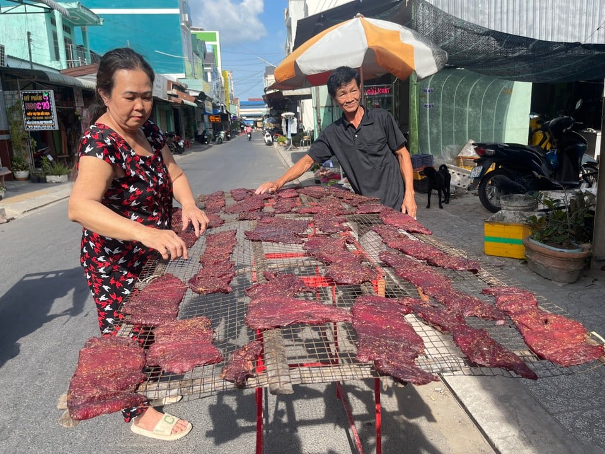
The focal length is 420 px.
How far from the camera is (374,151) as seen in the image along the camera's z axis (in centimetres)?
362

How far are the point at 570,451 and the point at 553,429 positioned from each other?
16 centimetres

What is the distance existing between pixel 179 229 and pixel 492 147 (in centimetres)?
623

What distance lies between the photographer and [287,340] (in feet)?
5.94

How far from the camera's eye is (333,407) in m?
2.82

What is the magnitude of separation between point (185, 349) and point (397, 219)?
1904 mm

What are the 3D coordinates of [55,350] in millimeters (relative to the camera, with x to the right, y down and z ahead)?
(-2115, 1056, 3578)

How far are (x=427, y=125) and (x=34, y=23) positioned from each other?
17621 mm

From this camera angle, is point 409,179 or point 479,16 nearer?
point 409,179

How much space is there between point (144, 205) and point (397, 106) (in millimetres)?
11927

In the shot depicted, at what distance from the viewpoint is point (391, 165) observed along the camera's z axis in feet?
12.1

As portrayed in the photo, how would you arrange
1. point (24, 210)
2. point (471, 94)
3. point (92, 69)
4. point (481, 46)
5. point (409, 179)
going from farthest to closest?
1. point (92, 69)
2. point (471, 94)
3. point (24, 210)
4. point (481, 46)
5. point (409, 179)

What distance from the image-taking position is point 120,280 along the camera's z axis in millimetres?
2369

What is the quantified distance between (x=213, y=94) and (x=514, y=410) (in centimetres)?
6144

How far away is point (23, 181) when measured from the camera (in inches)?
520

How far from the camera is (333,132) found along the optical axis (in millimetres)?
3758

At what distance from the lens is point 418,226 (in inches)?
115

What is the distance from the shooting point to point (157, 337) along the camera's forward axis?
1737mm

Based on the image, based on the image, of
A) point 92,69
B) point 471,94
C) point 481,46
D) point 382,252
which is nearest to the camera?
point 382,252

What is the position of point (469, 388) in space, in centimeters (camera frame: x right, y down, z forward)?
(111, 107, 278)

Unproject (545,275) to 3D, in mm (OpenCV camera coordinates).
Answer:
(2574, 511, 4422)

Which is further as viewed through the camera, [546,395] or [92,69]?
[92,69]
